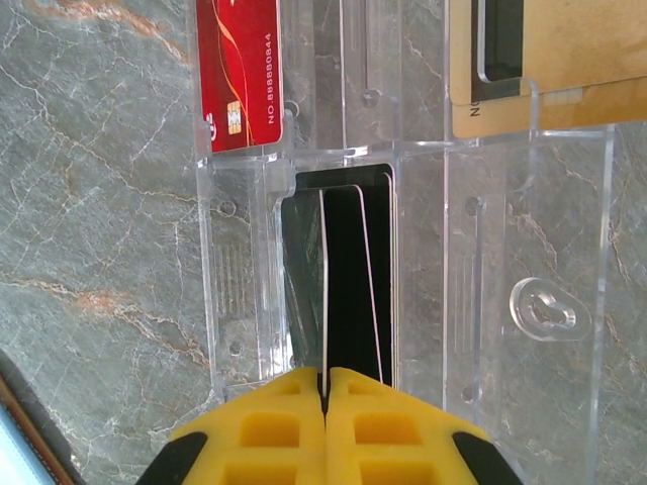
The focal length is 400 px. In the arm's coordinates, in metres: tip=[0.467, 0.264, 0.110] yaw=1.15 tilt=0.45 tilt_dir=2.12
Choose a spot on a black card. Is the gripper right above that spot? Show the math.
Black card: pixel (354, 273)
Spot straight below the gripper: (277, 301)
Offset right in the image ≈ 0.009 m
Offset up in the image ≈ 0.026 m
Image right, in the arm's axes = (cos(yaw), sin(yaw)) = (cos(1.15), sin(1.15)) = (0.408, 0.913)
Image up, in the arm's axes = (-sin(yaw), cos(yaw)) = (-0.913, 0.408)
Move = offset right × image right + offset up × image up = 0.009 × (0.408, 0.913) + 0.026 × (-0.913, 0.408) = (-0.020, 0.019) m
New position = tip + move = (0.467, 0.264) + (-0.020, 0.019) = (0.447, 0.283) m
Length of the move = √((-0.020)² + 0.019²) = 0.028 m
Lined up (within 0.02 m)? 0.028 ≥ 0.02, so no
